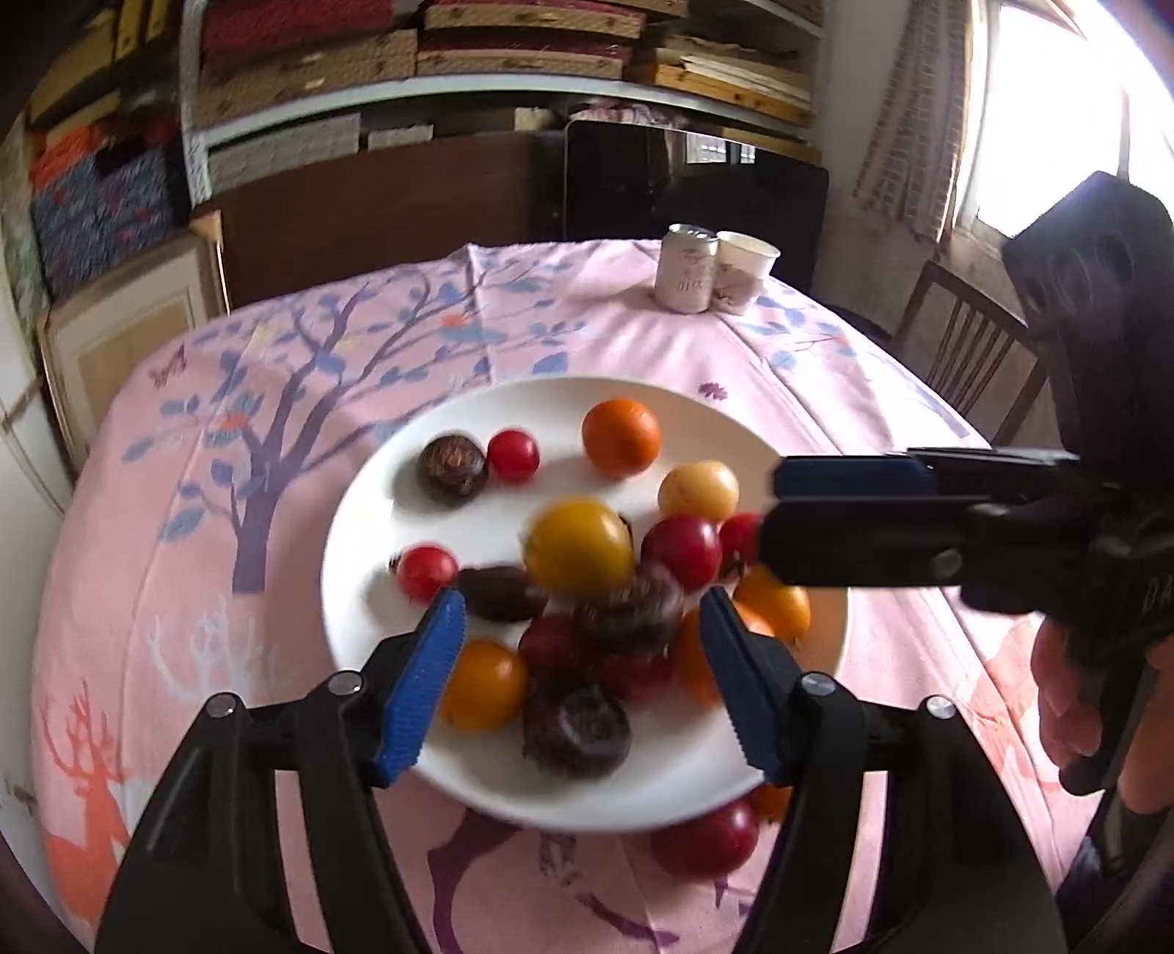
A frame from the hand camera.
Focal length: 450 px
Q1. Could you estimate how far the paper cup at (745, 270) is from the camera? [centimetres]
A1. 43.2 cm.

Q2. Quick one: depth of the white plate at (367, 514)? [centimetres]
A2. 21.3 cm.

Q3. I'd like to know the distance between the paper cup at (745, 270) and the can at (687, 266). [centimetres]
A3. 7.0 cm.

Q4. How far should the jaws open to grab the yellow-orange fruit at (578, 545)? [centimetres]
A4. 4.1 cm.

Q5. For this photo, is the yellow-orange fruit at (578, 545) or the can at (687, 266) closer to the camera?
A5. The yellow-orange fruit.

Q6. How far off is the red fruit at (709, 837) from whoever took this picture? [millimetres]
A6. 118 mm.

